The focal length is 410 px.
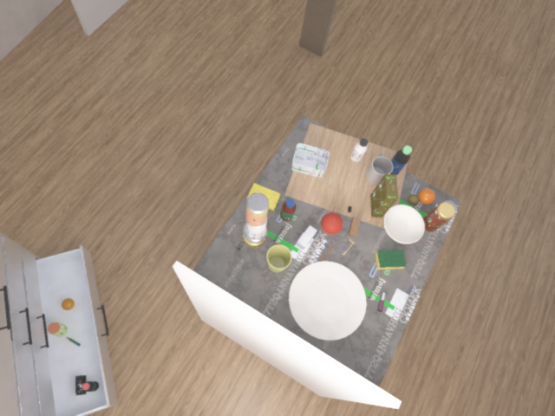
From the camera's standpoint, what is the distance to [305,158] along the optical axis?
164.0 centimetres

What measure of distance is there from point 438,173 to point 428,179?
88 millimetres

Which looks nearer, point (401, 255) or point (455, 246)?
point (401, 255)

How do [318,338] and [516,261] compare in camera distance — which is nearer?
[318,338]

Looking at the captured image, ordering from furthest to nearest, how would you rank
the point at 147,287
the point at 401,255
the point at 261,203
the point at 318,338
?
the point at 147,287, the point at 401,255, the point at 318,338, the point at 261,203

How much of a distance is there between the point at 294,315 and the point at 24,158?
2081mm

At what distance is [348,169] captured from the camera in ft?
5.38

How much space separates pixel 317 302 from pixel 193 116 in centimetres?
177.9

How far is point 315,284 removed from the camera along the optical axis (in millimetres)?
1444

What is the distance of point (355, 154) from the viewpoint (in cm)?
161.6

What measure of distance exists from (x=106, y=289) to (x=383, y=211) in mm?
1596

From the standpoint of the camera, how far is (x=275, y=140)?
2749 mm

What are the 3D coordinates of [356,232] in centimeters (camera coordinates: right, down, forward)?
(29.1, 9.1, 151.7)

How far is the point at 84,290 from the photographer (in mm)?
2245

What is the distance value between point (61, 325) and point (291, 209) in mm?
1430

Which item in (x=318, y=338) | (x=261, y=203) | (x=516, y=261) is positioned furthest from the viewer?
(x=516, y=261)

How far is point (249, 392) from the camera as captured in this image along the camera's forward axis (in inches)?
84.37

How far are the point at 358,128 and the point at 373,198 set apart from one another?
1.40 m

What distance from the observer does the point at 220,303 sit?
1.32 metres

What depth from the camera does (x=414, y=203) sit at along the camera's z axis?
1.58 meters

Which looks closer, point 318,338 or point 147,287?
point 318,338

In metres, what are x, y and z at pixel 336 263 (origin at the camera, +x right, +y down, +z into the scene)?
(0.208, 0.196, 1.470)

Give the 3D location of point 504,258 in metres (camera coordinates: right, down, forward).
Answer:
(1.409, 0.315, 2.571)
